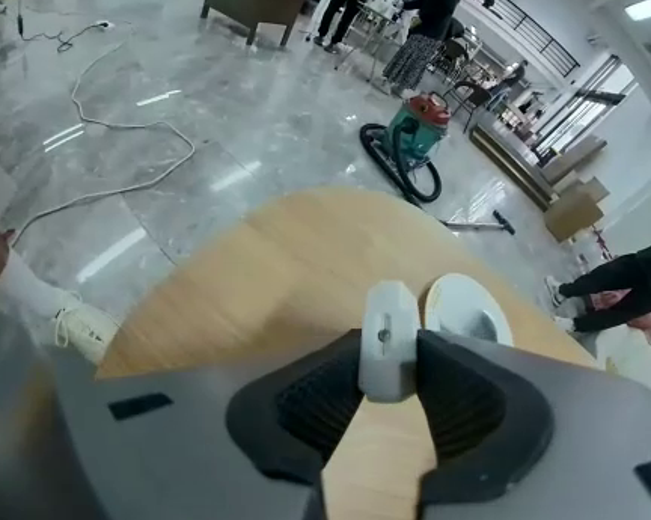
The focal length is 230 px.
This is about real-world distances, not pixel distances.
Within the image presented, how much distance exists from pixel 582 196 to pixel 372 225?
3312 millimetres

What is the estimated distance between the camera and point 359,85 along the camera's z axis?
1755mm

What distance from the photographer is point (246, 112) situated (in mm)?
1004

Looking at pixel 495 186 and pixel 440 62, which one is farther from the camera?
pixel 440 62

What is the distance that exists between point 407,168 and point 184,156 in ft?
3.591

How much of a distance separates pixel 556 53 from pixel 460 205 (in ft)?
18.628

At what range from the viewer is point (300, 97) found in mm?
1254

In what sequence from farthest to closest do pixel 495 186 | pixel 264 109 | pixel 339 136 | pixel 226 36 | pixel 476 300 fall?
1. pixel 495 186
2. pixel 226 36
3. pixel 339 136
4. pixel 264 109
5. pixel 476 300

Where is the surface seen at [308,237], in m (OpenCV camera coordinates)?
(-0.017, -0.022, 0.230)

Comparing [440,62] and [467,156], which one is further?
[440,62]

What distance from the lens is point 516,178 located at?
7.699 ft

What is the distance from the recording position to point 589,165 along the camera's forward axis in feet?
6.137

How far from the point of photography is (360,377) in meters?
0.100

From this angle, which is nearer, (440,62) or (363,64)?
(363,64)

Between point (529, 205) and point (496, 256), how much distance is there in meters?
1.932

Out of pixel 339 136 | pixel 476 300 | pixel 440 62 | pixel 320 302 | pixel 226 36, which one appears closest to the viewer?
pixel 320 302

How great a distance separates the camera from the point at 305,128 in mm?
1109

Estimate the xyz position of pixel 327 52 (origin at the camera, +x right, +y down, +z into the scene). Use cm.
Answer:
(-12.1, -229.5, 195.3)

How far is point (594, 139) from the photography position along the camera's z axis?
5.545 ft

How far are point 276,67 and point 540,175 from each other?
4383mm

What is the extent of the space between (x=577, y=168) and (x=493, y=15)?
13.821 ft

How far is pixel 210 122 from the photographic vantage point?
88.9cm

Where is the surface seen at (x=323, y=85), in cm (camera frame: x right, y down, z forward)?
(-8.9, -133.2, 147.1)
